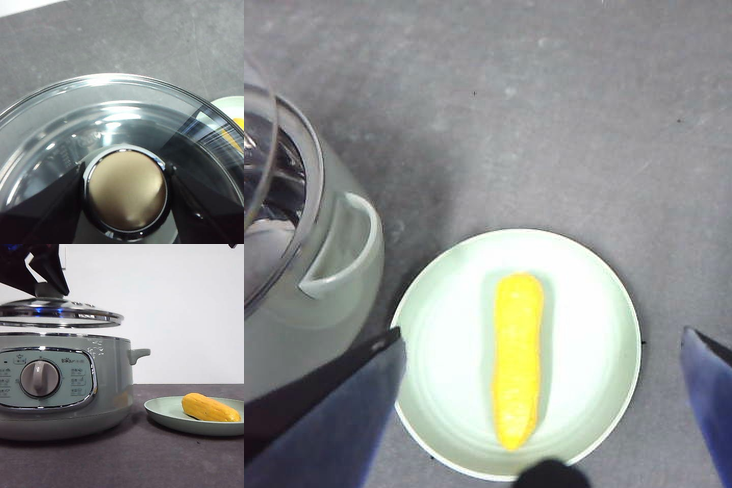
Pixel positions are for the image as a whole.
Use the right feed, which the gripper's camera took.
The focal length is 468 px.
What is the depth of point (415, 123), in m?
0.505
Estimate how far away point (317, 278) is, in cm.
30.1
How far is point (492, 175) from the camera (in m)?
0.471
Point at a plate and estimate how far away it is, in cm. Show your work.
Location: (598, 345)
Edges: (513, 229), (522, 470)
Size in pixels = √((522 − 513)² + (470 − 229)²) = 241 px
Physical size ≈ 19.2 cm
Distance from the camera = focal length × physical size / size in pixels = 468 × 19.2 / 241 = 37.3 cm
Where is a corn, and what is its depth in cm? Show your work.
Location: (517, 355)
Edges: (513, 450), (519, 273)
Size in pixels = √((519 − 513)² + (450 − 273)²) = 177 px
Physical size ≈ 13.1 cm
Distance from the camera = focal length × physical size / size in pixels = 468 × 13.1 / 177 = 34.6 cm
